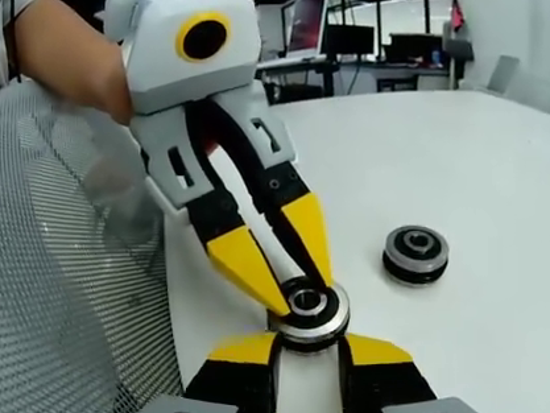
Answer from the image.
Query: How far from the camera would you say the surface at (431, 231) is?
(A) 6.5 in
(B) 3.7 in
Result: A
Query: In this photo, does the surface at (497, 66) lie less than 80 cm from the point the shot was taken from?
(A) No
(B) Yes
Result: A
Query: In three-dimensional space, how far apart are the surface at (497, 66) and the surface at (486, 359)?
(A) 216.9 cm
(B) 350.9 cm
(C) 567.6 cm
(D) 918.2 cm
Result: A
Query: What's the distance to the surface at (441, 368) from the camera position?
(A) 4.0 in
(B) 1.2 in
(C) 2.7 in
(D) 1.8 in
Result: A
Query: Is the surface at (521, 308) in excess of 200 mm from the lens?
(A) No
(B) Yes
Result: A
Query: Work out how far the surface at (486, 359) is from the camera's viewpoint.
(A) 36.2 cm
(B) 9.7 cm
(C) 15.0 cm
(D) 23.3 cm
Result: B
